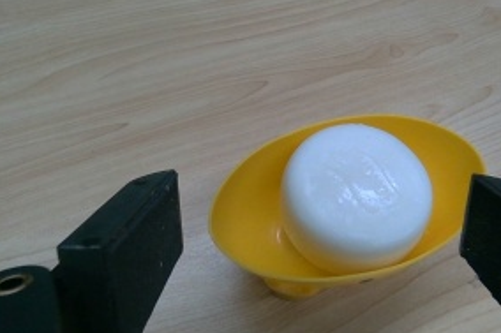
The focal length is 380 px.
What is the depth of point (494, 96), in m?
0.275
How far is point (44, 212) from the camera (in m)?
0.213
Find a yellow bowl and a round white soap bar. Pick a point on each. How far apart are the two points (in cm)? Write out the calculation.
Yellow bowl: at (246, 229), depth ~ 17.3 cm
Round white soap bar: at (355, 184), depth ~ 16.0 cm
Offset across the image ~ 5.2 cm
Depth offset = 17.3 - 16.0 = 1.3 cm
Straight-line distance = sqrt(offset across the image**2 + depth offset**2) = sqrt(5.2**2 + 1.3**2) = 5.4 cm
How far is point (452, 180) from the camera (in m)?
0.183
